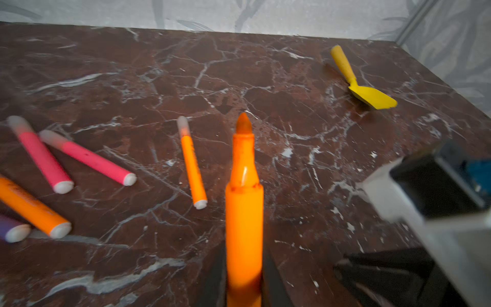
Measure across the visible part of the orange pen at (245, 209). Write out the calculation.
Real size: about 1.4 cm
Endpoints: (225, 209), (263, 210)
Apparent size = sqrt((263 - 225)^2 + (210 - 209)^2) = 38 px
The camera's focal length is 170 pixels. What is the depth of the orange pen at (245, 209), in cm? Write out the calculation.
Distance from the camera = focal length * real size / apparent size = 170 * 1.4 / 38 = 6.3 cm
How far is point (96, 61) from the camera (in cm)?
32.0
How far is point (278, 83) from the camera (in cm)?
36.8
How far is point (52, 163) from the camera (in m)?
0.200
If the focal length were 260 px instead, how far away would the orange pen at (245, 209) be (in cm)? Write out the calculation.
Distance from the camera = focal length * real size / apparent size = 260 * 1.4 / 38 = 9.6 cm
